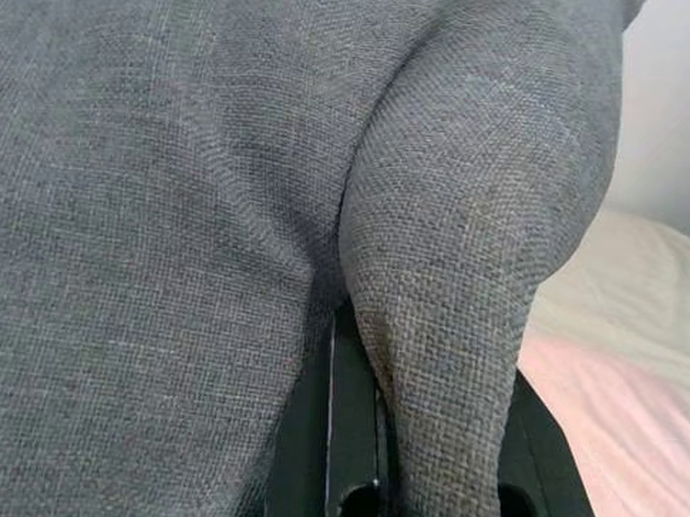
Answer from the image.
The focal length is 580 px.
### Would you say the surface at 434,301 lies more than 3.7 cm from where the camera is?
Yes

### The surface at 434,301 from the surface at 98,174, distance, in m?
Approx. 0.059 m

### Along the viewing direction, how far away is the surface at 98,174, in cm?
Approx. 9.5 cm

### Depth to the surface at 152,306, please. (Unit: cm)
Approx. 9.3 cm

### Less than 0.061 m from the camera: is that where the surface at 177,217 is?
No

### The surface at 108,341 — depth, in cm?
Approx. 9.0 cm

